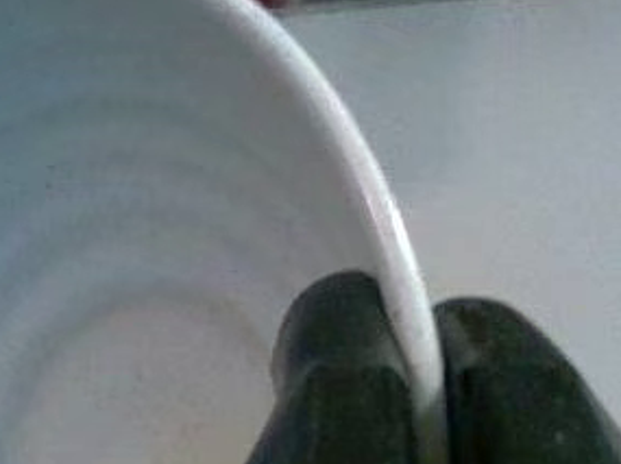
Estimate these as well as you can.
depth of the spot at pixel <175, 395> relative to the spot at pixel <419, 380>, how much more
Give it in centimetres. -> 6.7 centimetres
depth of the spot at pixel <120, 138> relative to the spot at pixel <347, 399>, how much more
Give it in centimetres. -> 7.2 centimetres
how far the spot at pixel <502, 434> from the spot at pixel <72, 441>
Give it in centimetres. -> 10.3 centimetres
In this picture, how far from the camera is the spot at pixel <72, 441>? Give it in centimetres. -> 15.1 centimetres
Estimate the distance between the camera and the spot at pixel <502, 434>. Give it in centimetres. -> 6.7 centimetres
Guess how far the spot at pixel <142, 273> is from the lens. Give it in centimetres. -> 14.8 centimetres
